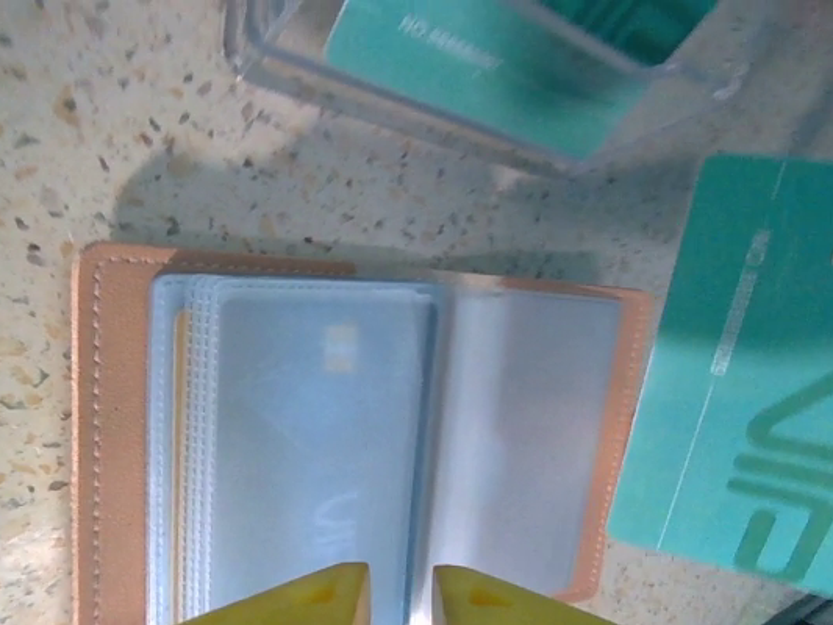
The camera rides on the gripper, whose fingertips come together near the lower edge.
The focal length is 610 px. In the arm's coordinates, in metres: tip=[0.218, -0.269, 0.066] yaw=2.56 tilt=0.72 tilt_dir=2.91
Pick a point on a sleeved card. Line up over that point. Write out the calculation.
Sleeved card: pixel (314, 453)
Where the gripper would land: (271, 501)
Offset right in the image ≈ 0.010 m
Offset up in the image ≈ 0.008 m
Image right, in the arm's axes = (cos(yaw), sin(yaw)) = (cos(2.56), sin(2.56)) = (-0.836, 0.549)
Image up, in the arm's axes = (-sin(yaw), cos(yaw)) = (-0.549, -0.836)
Move = offset right × image right + offset up × image up = 0.010 × (-0.836, 0.549) + 0.008 × (-0.549, -0.836) = (-0.013, -0.001) m
Goal = tip + move = (0.218, -0.269) + (-0.013, -0.001) = (0.205, -0.270) m
Length of the move = √((-0.013)² + (-0.001)²) = 0.013 m
Already lined up (within 0.02 m)? 0.013 < 0.02, so yes
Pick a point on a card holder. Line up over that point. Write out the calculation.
Card holder: pixel (361, 453)
Where the gripper would land: (271, 501)
Offset right in the image ≈ 0.022 m
Offset up in the image ≈ 0.005 m
Image right, in the arm's axes = (cos(yaw), sin(yaw)) = (cos(2.56), sin(2.56)) = (-0.836, 0.549)
Image up, in the arm's axes = (-sin(yaw), cos(yaw)) = (-0.549, -0.836)
Move = offset right × image right + offset up × image up = 0.022 × (-0.836, 0.549) + 0.005 × (-0.549, -0.836) = (-0.021, 0.008) m
Goal = tip + move = (0.218, -0.269) + (-0.021, 0.008) = (0.197, -0.261) m
Length of the move = √((-0.021)² + 0.008²) = 0.022 m
Already lined up (within 0.02 m)? 0.022 ≥ 0.02, so no
